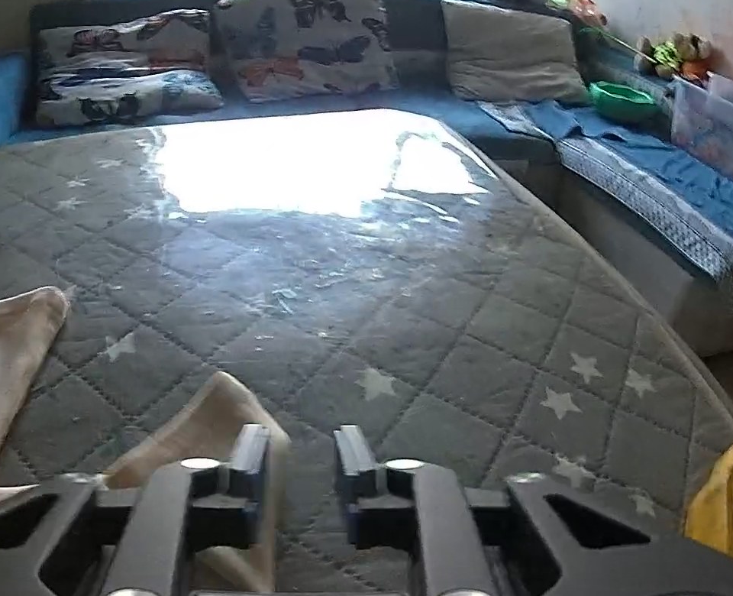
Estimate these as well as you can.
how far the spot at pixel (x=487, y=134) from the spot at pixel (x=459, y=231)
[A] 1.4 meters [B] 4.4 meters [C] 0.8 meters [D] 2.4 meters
A
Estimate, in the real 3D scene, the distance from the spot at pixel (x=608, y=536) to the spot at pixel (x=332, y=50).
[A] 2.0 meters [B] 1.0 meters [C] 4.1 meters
A
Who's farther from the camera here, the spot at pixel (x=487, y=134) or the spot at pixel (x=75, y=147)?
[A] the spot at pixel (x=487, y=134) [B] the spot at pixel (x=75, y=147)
A
